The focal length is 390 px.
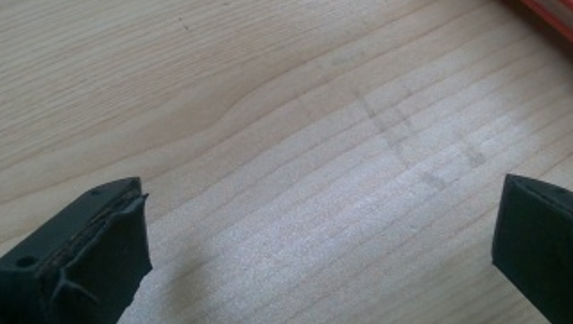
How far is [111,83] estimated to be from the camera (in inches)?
5.62

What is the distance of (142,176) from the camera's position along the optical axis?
127 mm

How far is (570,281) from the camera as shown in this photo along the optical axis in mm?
72

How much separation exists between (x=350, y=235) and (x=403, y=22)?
0.284ft

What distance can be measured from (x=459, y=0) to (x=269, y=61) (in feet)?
0.26

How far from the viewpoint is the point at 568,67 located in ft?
0.46

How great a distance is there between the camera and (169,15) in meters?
0.16

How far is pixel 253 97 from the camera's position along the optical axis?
0.453ft

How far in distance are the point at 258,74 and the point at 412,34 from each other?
0.06 metres

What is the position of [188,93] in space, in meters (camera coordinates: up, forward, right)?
(0.024, 0.140, -0.035)

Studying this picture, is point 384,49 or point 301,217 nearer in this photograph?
point 301,217

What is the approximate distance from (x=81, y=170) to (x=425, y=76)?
0.12m

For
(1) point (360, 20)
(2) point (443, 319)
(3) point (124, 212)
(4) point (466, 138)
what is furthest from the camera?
(1) point (360, 20)

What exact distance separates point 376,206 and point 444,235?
2.1cm

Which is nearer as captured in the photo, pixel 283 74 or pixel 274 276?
pixel 274 276

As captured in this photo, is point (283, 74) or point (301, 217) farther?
point (283, 74)

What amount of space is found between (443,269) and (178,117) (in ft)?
0.32

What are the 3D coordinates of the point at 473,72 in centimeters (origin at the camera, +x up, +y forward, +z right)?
(3.2, 13.9, 6.6)

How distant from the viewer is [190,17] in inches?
6.10

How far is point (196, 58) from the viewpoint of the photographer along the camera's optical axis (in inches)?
5.76

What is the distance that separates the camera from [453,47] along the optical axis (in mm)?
144

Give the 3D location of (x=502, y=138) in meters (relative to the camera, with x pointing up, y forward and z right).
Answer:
(0.008, 0.128, 0.070)

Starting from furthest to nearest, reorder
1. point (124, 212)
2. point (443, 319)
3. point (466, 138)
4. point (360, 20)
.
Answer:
1. point (360, 20)
2. point (466, 138)
3. point (443, 319)
4. point (124, 212)
